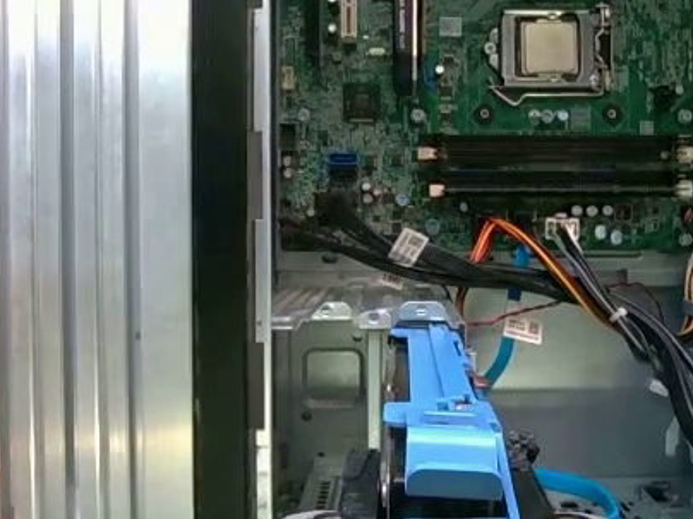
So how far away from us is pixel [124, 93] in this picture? About 16.5 inches.
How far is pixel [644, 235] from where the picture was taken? Maybe 15.2 inches.
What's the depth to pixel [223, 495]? Looks like 9.8 inches.
